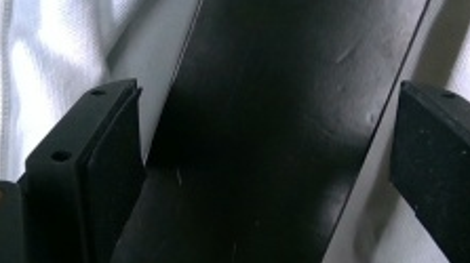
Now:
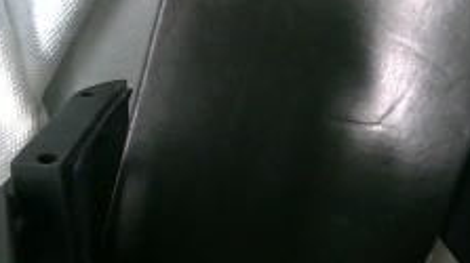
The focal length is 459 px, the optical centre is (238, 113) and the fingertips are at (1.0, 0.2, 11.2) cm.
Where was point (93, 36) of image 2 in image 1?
[146, 19]
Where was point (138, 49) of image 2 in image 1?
[177, 33]
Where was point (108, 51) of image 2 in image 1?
[156, 30]
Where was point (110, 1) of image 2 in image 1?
out of view
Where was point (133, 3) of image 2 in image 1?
out of view
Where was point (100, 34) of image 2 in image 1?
[152, 15]
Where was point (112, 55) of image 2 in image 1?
[158, 34]
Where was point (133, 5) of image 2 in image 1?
out of view
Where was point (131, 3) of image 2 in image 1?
out of view
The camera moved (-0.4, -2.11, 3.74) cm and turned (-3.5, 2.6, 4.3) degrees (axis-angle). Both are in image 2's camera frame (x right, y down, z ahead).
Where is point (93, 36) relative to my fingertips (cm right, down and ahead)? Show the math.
Same point in image 1: (146, 19)
Lens distortion: small
With the camera's turn undone = (146, 19) rotated by (3.5, -2.6, -4.3) degrees = (115, -4)
Shift in y = -4 − 36 = -40 px
Pixels from centre = -4 − 113 = -117 px
Depth = (focal length × move down − pixels from centre × move ahead) / shift = (459 × (-2.11) − (-117) × 3.74) / (-40) = (-968.49 − (-437.58)) / (-40) = -530.91 / (-40) = 13.3 cm
Right of the camera = (x − centre x) × depth / focal length = (93 − 238) × 13.3 / 459 = -4.2 cm
Down from the camera = (y − centre y) × depth / focal length = (36 − 113) × 13.3 / 459 = -2.2 cm
Offset = (right, down, depth) − fingertips = (-4.2, -2.2, 13.3) − (1.0, 0.2, 11.2) = (-5.2, -2.4, 2.1) cm
Is that point where the fingertips would close? no
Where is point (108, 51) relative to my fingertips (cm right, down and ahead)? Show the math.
Same point in image 1: (156, 30)
Lens distortion: small
With the camera's turn undone = (156, 30) rotated by (3.5, -2.6, -4.3) degrees = (126, 7)
Shift in y = 7 − 51 = -44 px
Pixels from centre = 7 − 113 = -106 px
Depth = (focal length × move down − pixels from centre × move ahead) / shift = (459 × (-2.11) − (-106) × 3.74) / (-44) = (-968.49 − (-396.44)) / (-44) = -572.05 / (-44) = 13.0 cm
Right of the camera = (x − centre x) × depth / focal length = (108 − 238) × 13.0 / 459 = -3.7 cm
Down from the camera = (y − centre y) × depth / focal length = (51 − 113) × 13.0 / 459 = -1.8 cm
Offset = (right, down, depth) − fingertips = (-3.7, -1.8, 13.0) − (1.0, 0.2, 11.2) = (-4.7, -2.0, 1.8) cm
Is that point where the fingertips would close? no
